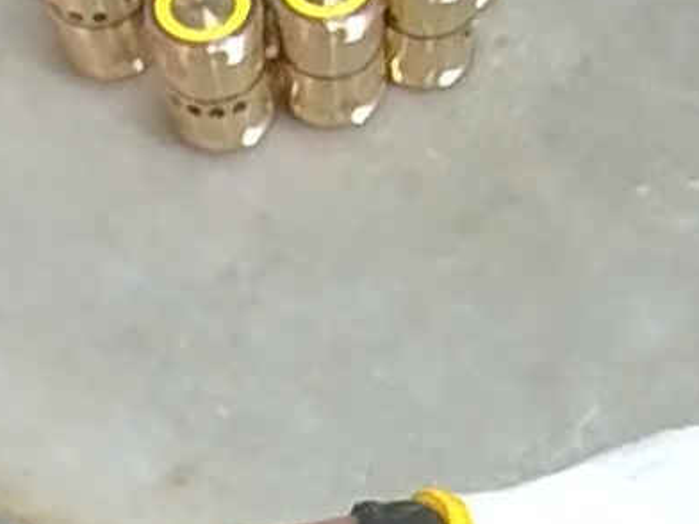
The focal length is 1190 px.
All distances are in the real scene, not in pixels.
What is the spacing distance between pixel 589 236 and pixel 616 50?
84mm

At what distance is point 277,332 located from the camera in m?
0.41

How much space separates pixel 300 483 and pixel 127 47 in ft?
0.60

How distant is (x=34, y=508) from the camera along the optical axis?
15.34 inches

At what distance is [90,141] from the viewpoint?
0.45 meters

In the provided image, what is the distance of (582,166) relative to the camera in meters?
0.44

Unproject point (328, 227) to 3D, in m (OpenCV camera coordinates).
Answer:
(-0.007, -0.012, 0.435)

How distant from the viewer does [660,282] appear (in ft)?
1.39

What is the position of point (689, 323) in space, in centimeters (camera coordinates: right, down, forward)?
(12.1, 2.2, 41.7)

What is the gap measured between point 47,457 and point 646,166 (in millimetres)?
239

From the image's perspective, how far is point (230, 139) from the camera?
1.479 ft

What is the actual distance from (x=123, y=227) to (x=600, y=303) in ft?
0.57

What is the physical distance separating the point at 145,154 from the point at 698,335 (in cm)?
21.3

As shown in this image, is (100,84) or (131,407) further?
(100,84)

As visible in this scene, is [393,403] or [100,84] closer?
[393,403]

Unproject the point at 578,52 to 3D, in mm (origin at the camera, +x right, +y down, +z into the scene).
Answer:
(90, -81, 469)

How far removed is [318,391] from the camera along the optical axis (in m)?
0.40

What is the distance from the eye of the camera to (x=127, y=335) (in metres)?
0.41

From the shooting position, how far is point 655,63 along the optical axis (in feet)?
1.52
